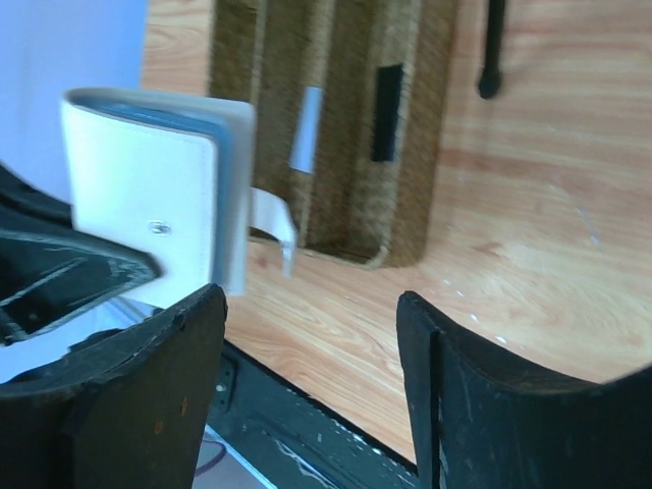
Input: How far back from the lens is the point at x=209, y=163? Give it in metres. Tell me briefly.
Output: The camera is 0.181 metres from the point at x=209, y=163.
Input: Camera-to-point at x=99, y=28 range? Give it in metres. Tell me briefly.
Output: The point at x=99, y=28 sits about 0.661 metres away.
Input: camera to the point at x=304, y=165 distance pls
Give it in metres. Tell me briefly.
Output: The point at x=304, y=165 sits about 0.456 metres away.
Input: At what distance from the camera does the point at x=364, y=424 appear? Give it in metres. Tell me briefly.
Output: Approximately 0.422 metres.
